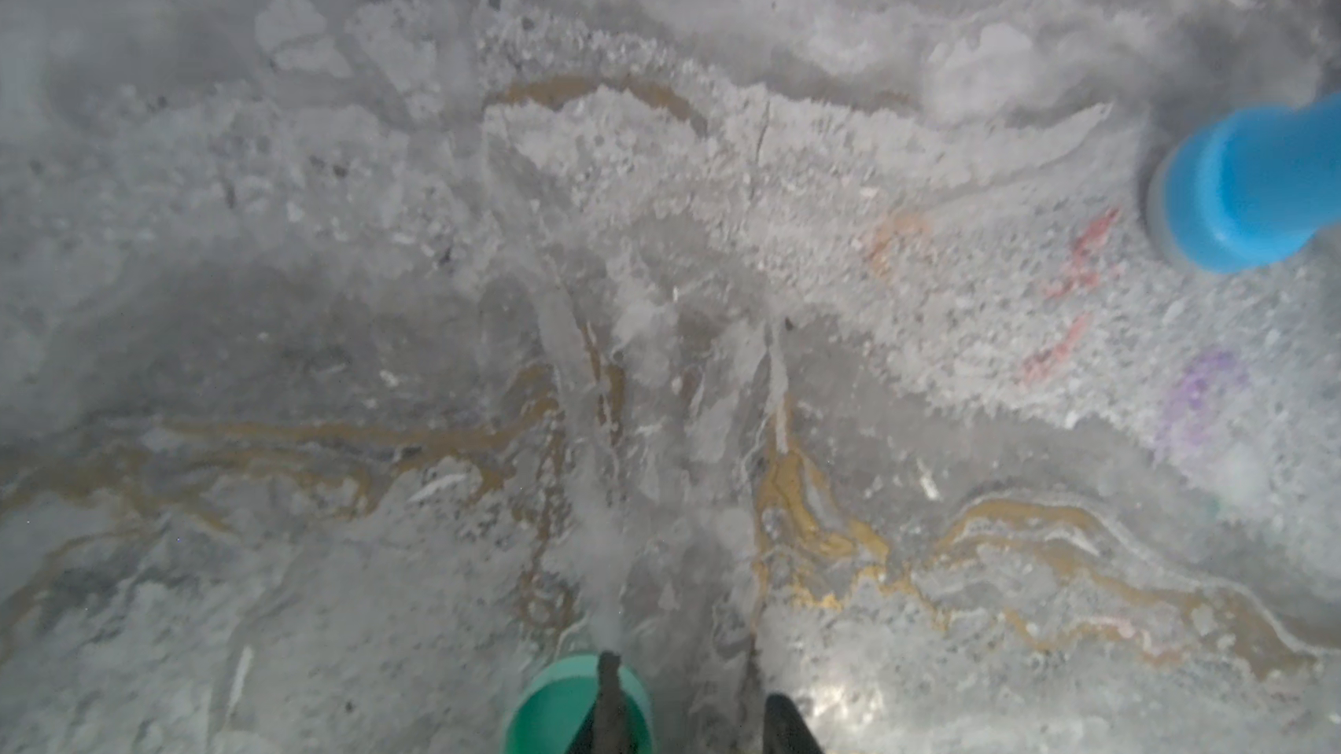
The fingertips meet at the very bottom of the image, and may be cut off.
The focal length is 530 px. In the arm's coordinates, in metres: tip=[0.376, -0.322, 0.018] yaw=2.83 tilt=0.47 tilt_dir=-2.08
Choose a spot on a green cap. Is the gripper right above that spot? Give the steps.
Green cap: pixel (551, 730)
Going straight down, the gripper lands at: (693, 714)
Error right in the picture ≈ -0.025 m
Error up in the picture ≈ 0.000 m
Picture right, in the arm's axes = (cos(yaw), sin(yaw)) = (cos(2.83), sin(2.83)) = (-0.952, 0.307)
Picture up, in the arm's axes = (-sin(yaw), cos(yaw)) = (-0.307, -0.952)
Move = error right · picture right + error up · picture up = -0.025 · (-0.952, 0.307) + 0.000 · (-0.307, -0.952) = (0.024, -0.008) m
Goal = tip + move = (0.376, -0.322) + (0.024, -0.008) = (0.400, -0.330) m
Distance to move = √(0.024² + (-0.008)²) = 0.025 m
Lined up (within 0.02 m)? 0.025 ≥ 0.02, so no
